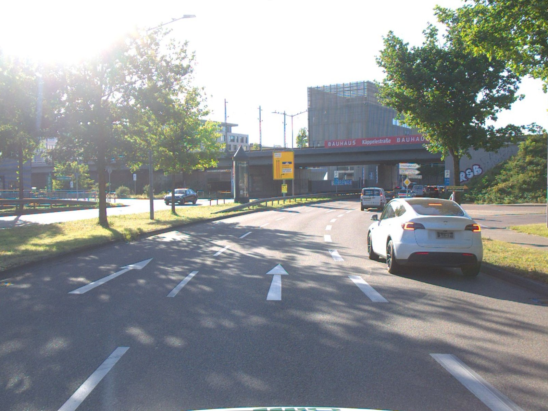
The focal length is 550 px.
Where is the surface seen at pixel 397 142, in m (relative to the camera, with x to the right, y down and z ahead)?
(16.18, -7.81, 72.49)

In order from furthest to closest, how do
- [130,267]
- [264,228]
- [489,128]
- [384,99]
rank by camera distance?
1. [264,228]
2. [384,99]
3. [489,128]
4. [130,267]

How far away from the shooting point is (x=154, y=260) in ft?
44.5

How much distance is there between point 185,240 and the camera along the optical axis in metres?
19.4

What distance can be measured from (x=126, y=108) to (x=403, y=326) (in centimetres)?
1713

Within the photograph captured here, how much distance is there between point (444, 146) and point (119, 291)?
14.6m

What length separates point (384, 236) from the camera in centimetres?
1331

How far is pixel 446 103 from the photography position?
74.1ft

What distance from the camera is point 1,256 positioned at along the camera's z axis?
12161 mm

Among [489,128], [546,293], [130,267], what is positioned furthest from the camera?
[489,128]

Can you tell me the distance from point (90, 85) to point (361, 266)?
1246cm

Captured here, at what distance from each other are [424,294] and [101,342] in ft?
18.2

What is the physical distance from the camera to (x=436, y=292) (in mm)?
9537

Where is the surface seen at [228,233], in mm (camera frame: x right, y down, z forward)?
(-1911, 1101, 23049)

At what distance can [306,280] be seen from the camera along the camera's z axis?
10798 millimetres

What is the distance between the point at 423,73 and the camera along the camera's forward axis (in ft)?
63.4

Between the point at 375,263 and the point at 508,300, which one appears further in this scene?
the point at 375,263

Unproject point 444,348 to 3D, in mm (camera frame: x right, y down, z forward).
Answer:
(1845, 1478, 6032)

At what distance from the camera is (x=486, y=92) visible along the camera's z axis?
19.8 m

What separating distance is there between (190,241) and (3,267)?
8535 mm

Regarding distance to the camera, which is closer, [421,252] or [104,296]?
[104,296]

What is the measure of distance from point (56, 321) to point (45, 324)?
0.22m

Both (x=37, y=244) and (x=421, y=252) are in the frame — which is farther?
(x=37, y=244)
